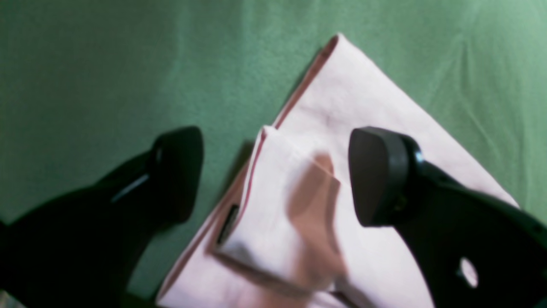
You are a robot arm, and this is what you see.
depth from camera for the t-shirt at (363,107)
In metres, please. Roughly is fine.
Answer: Its depth is about 0.14 metres.
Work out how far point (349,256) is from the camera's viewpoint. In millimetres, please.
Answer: About 140 millimetres.
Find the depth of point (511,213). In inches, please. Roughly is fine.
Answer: Estimated at 2 inches.
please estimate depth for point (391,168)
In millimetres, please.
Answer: It's 73 millimetres away.
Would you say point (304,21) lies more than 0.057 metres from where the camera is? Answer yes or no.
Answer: yes
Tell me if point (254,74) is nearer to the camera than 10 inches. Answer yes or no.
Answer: yes
